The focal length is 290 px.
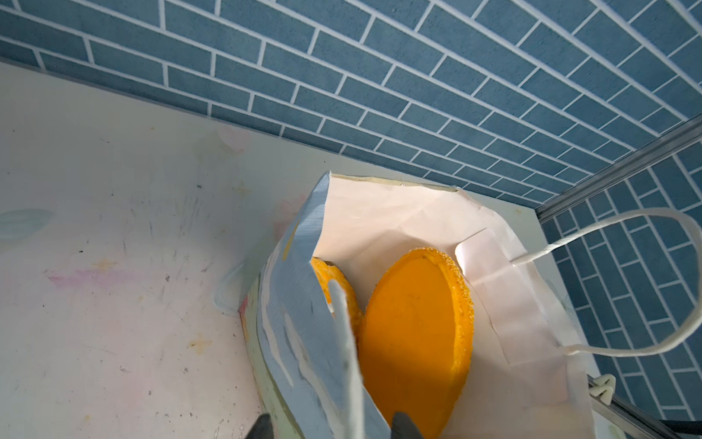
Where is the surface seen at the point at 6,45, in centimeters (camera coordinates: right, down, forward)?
(-45.6, -21.5, 38.4)

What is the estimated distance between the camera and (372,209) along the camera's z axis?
0.207 m

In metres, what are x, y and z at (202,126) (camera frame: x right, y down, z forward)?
(-0.238, -0.134, 0.465)

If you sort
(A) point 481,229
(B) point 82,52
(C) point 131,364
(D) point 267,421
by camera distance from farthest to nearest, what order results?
(B) point 82,52, (C) point 131,364, (A) point 481,229, (D) point 267,421

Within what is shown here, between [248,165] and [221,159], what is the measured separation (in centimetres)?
4.1

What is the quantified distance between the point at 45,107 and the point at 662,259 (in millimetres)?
1124

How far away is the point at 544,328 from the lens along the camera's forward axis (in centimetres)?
21.4

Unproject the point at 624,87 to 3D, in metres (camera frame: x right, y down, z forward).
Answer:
(0.476, -0.210, 0.578)

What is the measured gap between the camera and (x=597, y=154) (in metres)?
0.734

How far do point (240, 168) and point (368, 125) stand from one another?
0.823 feet

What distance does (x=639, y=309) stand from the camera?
26.85 inches

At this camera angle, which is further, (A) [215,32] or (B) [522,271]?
(A) [215,32]

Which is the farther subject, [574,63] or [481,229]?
[574,63]

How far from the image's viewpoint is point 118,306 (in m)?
0.297

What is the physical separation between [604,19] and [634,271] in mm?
527

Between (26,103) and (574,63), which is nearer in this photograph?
(26,103)

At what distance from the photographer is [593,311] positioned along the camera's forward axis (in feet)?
2.452

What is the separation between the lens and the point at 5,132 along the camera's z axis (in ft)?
1.088

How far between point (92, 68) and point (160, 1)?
15.2cm

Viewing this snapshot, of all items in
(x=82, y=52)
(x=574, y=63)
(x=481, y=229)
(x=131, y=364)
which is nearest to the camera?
(x=481, y=229)

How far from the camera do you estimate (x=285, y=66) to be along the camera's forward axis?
18.26 inches

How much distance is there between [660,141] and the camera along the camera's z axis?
70.4 cm
